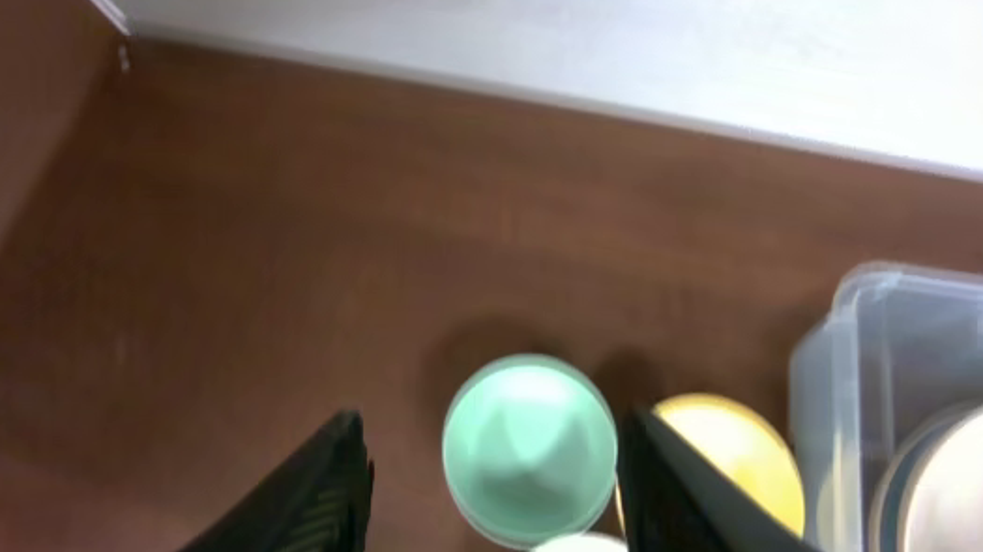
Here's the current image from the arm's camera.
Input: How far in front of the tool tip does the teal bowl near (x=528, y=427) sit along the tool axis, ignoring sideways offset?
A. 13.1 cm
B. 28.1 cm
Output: B
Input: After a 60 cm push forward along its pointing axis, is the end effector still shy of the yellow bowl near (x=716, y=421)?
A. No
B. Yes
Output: A
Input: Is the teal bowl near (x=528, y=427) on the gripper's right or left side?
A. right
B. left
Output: A
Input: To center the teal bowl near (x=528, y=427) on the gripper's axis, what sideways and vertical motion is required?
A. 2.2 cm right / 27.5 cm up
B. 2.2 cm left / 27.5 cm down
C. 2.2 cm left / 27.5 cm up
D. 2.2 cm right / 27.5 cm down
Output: D
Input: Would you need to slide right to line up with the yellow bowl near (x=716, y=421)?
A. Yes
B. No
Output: A
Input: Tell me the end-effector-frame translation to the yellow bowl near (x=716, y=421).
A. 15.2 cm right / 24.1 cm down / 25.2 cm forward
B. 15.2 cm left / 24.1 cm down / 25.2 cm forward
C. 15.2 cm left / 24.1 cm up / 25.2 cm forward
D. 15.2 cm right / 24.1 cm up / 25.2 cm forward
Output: A
